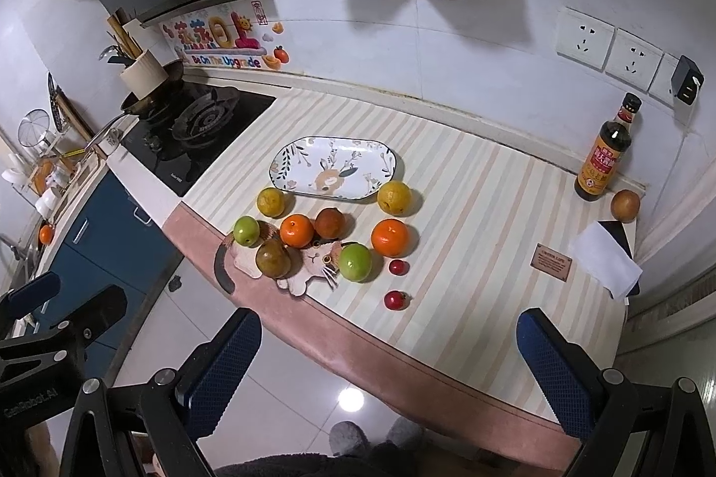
How much is the width of the brown fruit at (328, 224)? Reply in plain English. -> Probably around 5.4cm.
How far is it from the white tissue at (596, 251) over to the small card at (546, 260)? Reply in plain English. -> Around 10.8cm, point to point.
